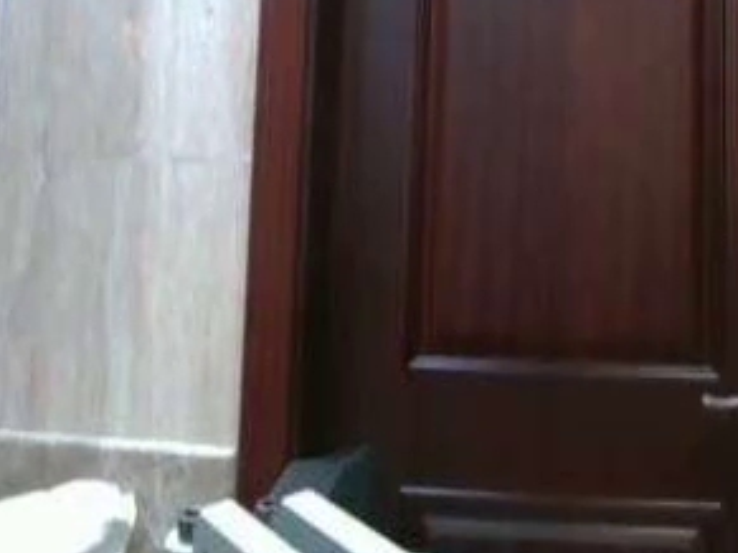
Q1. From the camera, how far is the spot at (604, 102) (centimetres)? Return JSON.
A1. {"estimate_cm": 115.9}

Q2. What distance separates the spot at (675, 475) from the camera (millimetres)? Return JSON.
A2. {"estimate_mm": 1106}

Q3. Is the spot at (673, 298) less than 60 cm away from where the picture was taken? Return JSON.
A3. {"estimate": false}

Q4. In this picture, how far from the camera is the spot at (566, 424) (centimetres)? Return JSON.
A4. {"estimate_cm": 114.9}

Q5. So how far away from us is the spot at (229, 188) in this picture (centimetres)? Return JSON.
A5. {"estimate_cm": 119.3}

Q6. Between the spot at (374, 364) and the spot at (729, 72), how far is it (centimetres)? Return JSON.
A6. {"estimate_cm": 60.3}

